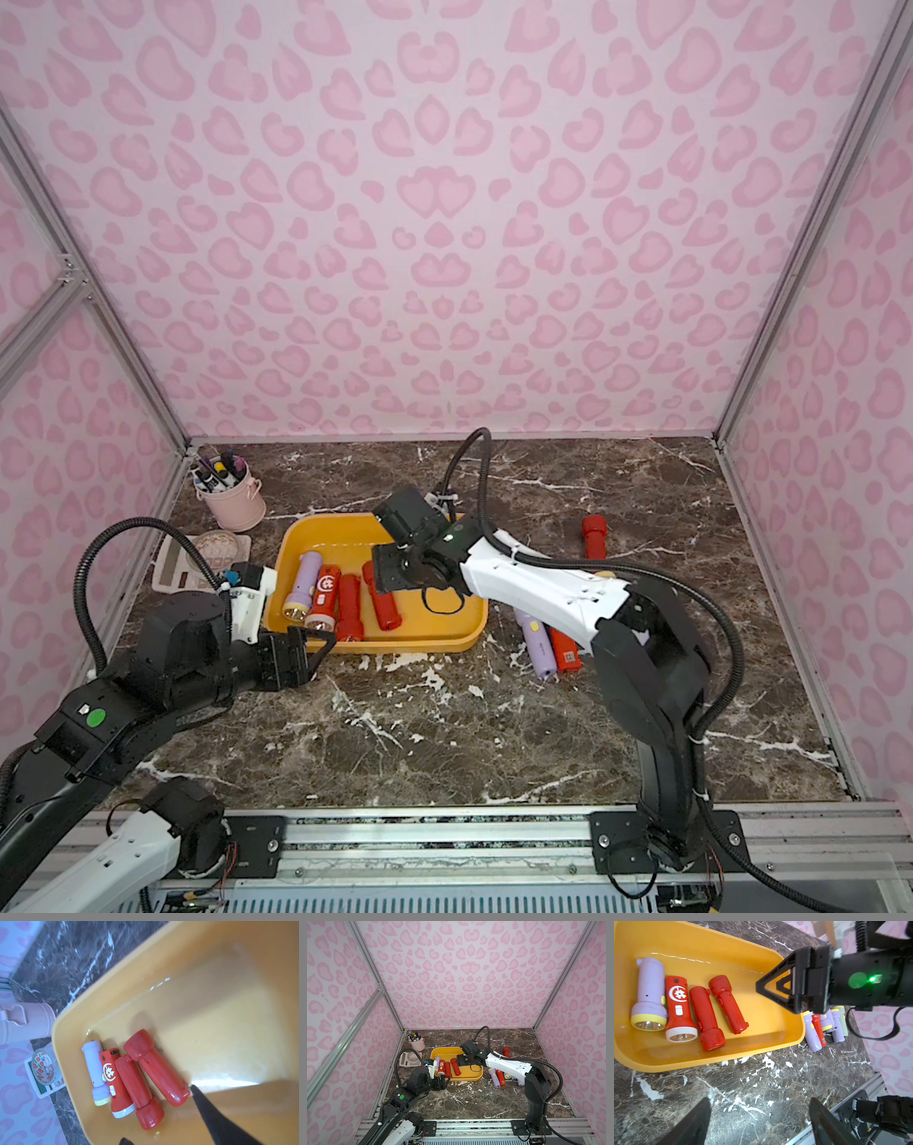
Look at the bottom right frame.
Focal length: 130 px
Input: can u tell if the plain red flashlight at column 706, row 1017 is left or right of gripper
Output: I'd say left.
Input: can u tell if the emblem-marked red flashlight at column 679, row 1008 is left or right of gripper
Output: I'd say left.
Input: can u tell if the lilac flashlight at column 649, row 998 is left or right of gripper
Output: I'd say left.
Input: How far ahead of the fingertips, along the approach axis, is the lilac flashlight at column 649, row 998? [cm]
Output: 13.9 cm more.
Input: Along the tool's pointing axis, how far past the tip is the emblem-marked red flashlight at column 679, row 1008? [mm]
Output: 151 mm forward.
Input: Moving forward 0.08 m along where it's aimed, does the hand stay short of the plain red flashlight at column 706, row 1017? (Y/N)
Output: Y.
